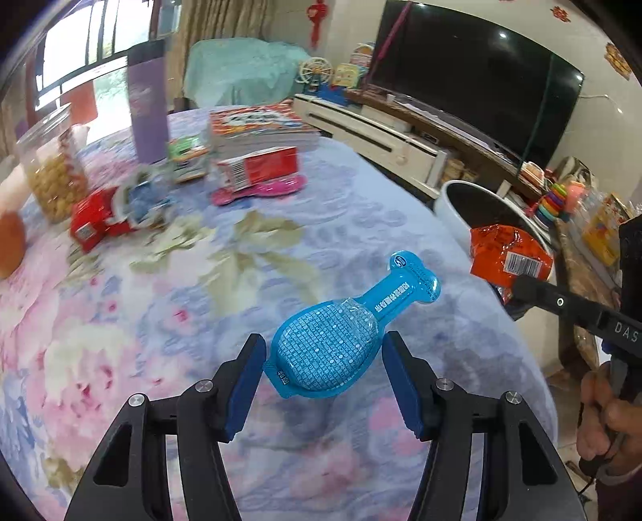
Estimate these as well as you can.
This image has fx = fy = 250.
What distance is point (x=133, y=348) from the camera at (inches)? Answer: 4.7
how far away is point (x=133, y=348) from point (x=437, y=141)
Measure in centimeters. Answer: 139.6
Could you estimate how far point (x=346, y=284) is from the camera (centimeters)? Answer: 18.2
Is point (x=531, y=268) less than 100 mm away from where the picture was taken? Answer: No
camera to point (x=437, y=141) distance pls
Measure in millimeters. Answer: 1061
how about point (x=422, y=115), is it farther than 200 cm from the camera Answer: No
